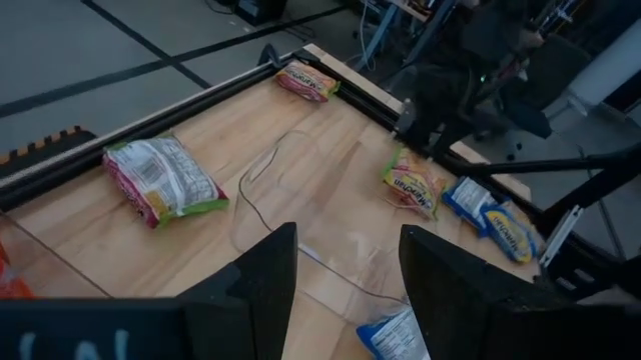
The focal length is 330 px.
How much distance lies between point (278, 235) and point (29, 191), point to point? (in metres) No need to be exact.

0.41 m

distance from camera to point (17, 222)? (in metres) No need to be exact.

0.34 m

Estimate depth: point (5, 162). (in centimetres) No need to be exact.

124 cm

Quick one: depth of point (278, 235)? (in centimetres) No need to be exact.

9 cm

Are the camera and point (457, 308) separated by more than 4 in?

No

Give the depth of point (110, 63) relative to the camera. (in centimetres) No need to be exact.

188 cm

